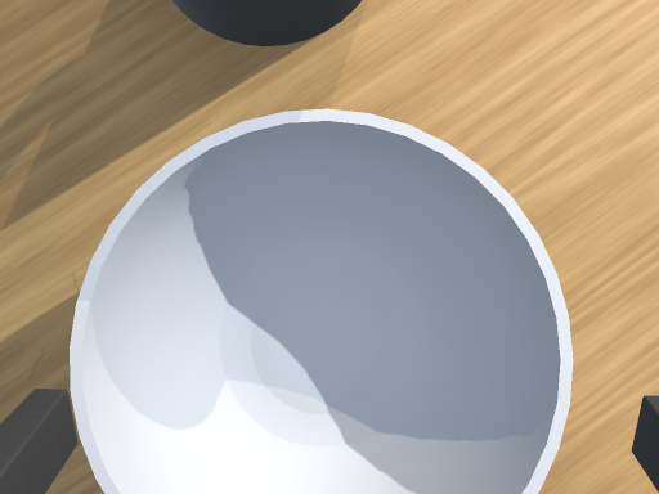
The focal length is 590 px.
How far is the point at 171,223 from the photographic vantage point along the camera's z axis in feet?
0.523

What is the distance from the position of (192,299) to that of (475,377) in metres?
0.086

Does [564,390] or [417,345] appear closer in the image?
[564,390]

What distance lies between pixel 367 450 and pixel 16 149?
0.149m

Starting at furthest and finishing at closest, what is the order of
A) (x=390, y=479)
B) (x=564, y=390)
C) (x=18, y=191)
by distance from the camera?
(x=18, y=191) → (x=390, y=479) → (x=564, y=390)

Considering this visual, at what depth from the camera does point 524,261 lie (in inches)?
5.79

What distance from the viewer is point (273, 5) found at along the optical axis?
0.559 ft

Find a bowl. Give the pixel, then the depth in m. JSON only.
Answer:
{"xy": [321, 320], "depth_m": 0.185}

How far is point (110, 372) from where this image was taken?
15.0cm

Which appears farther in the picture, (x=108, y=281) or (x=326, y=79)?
(x=326, y=79)

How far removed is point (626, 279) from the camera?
0.625 feet

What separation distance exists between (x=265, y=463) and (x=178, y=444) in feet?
0.089

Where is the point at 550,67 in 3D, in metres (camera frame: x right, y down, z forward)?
(0.074, -0.060, 0.197)

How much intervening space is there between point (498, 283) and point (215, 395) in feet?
0.294

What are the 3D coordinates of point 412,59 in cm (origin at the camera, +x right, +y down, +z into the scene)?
(2.8, -6.3, 19.7)

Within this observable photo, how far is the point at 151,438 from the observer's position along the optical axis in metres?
0.157

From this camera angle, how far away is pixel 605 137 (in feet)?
0.639

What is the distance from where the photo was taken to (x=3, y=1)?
0.651 feet
